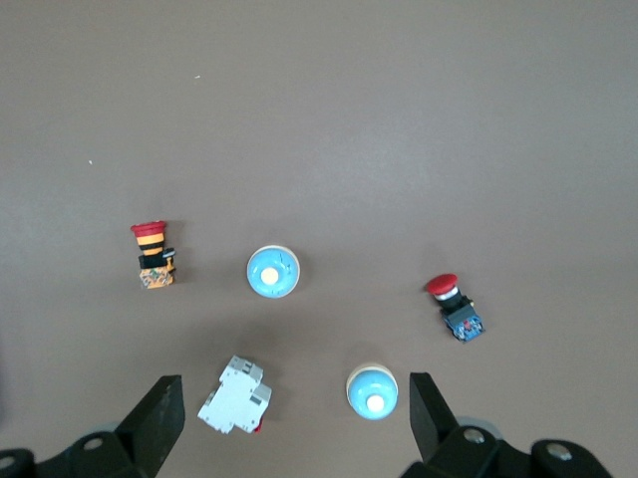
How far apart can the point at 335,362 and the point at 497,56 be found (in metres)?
0.423

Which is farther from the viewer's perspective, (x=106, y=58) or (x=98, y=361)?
(x=98, y=361)

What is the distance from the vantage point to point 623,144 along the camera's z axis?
0.463 m

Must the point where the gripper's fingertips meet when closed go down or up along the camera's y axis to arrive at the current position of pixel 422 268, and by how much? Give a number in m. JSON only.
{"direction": "up", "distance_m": 0.025}

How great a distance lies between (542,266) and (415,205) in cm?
17.8

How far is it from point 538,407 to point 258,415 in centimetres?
35.7

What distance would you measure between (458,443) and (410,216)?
0.387m

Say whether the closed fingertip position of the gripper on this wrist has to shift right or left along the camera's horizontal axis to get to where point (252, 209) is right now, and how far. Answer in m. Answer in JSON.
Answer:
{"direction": "left", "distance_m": 0.073}

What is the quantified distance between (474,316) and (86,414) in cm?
50.4

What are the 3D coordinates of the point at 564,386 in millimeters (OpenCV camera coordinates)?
(312, 188, 490)

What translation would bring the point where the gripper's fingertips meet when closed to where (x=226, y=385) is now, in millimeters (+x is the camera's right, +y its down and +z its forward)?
(-100, 112, 290)

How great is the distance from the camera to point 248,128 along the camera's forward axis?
464mm

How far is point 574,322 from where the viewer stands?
482 millimetres

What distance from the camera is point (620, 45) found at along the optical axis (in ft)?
1.488

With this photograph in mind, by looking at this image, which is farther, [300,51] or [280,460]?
[280,460]

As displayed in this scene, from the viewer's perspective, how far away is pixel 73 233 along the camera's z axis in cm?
47.4

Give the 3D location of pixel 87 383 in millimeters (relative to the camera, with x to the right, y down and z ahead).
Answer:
(-299, 184, 489)

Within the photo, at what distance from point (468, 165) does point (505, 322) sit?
0.202 m

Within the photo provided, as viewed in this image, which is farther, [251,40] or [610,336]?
[610,336]

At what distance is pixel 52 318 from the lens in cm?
48.2

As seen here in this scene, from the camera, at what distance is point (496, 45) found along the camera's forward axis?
0.454 m

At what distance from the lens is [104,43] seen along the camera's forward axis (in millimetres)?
455

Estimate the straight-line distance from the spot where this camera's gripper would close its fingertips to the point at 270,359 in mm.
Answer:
341

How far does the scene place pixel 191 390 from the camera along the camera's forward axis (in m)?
0.490

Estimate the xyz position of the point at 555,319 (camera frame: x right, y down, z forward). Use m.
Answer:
(0.296, 0.099, 0.482)
